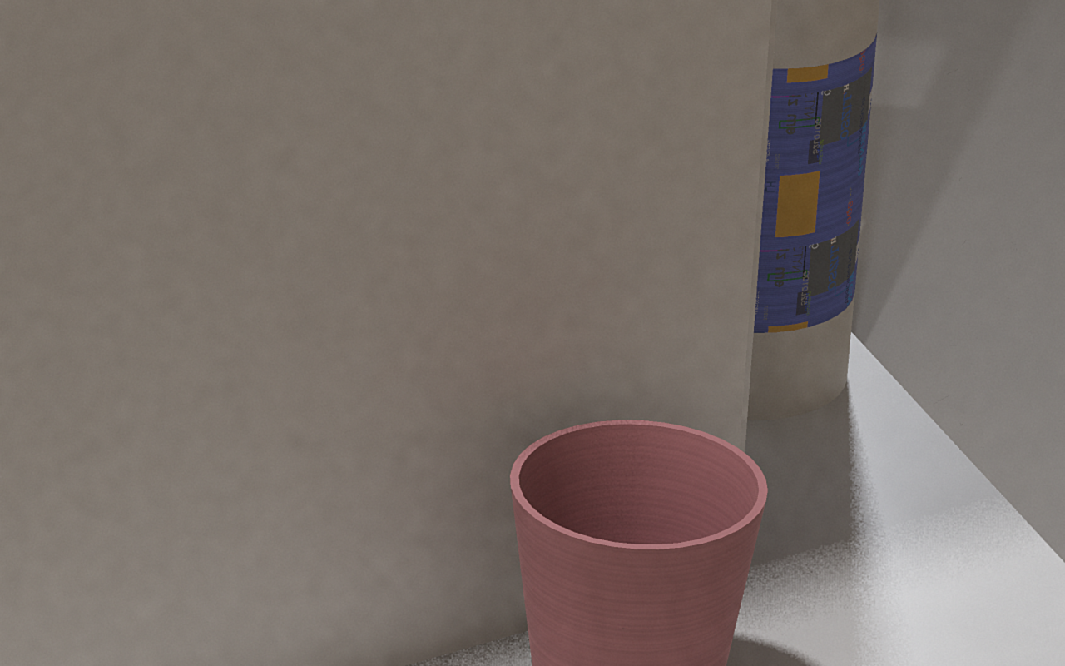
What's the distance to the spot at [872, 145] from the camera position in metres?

4.03m.

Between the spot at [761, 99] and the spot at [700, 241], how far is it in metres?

0.06m.

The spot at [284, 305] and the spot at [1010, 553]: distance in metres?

0.34m.

